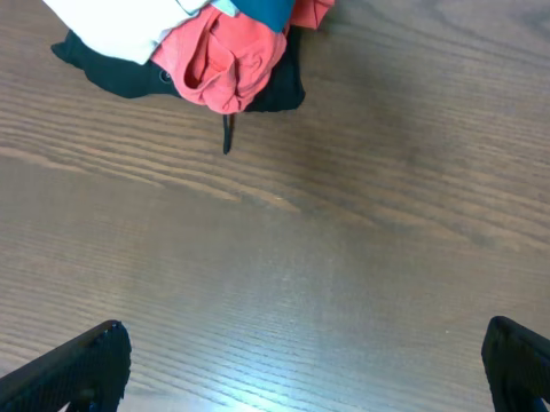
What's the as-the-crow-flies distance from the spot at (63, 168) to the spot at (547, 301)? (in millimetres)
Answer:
481
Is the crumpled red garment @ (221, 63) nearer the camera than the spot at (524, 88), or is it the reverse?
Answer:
crumpled red garment @ (221, 63)
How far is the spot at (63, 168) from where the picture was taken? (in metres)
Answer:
0.390
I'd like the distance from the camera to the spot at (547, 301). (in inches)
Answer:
12.5
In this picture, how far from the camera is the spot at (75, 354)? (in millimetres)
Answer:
77
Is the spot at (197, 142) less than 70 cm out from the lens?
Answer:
yes
